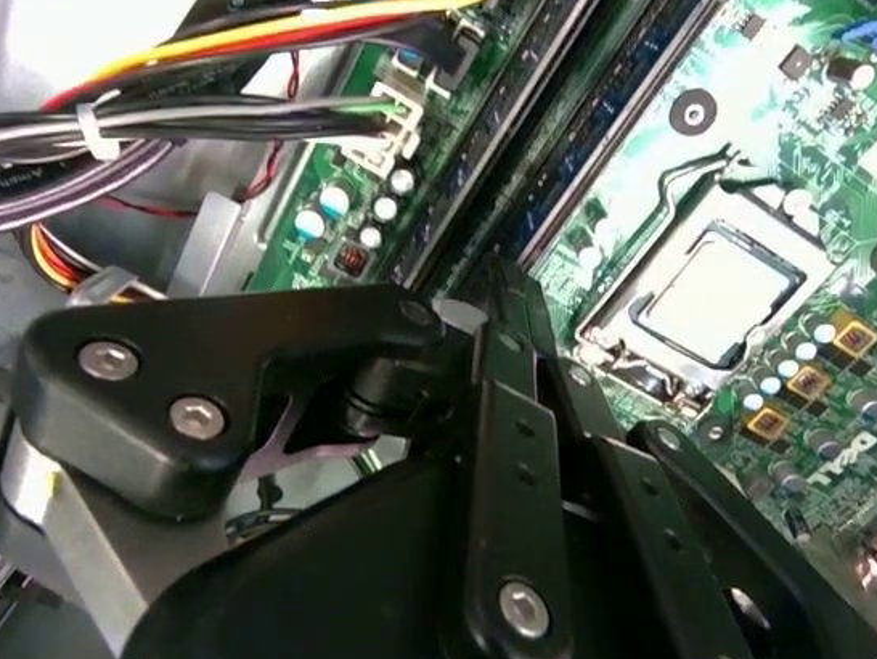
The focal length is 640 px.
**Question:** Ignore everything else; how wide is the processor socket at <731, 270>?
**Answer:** I'd put it at 6.7 cm.

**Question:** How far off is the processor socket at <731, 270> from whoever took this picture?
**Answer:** It's about 17.9 cm away.

